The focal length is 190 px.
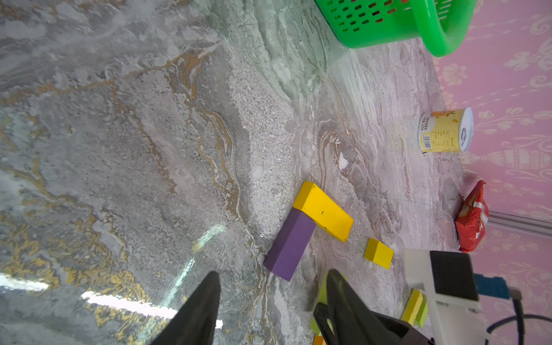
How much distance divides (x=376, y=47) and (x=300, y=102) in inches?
6.56

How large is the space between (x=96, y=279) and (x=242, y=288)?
4.19 inches

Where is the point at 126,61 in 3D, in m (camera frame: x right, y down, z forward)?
(-0.090, -0.062, 0.118)

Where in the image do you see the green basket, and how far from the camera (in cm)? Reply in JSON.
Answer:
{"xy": [387, 20], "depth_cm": 16.7}

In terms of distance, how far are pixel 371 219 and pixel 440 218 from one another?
347mm

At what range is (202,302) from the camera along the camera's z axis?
7.4 centimetres

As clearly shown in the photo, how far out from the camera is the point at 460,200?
599 millimetres

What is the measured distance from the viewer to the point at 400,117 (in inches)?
12.94

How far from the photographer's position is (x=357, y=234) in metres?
0.280

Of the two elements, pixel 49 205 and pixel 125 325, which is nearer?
pixel 49 205

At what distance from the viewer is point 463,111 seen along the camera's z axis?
12.86 inches

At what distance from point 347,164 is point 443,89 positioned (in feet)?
1.209

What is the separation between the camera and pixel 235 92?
0.158 metres

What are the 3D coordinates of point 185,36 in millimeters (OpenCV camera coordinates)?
(-61, -87, 135)

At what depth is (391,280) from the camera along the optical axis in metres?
0.359

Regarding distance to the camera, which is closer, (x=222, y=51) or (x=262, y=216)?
(x=222, y=51)

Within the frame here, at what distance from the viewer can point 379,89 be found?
0.285m

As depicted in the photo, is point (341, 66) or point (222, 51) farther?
point (341, 66)
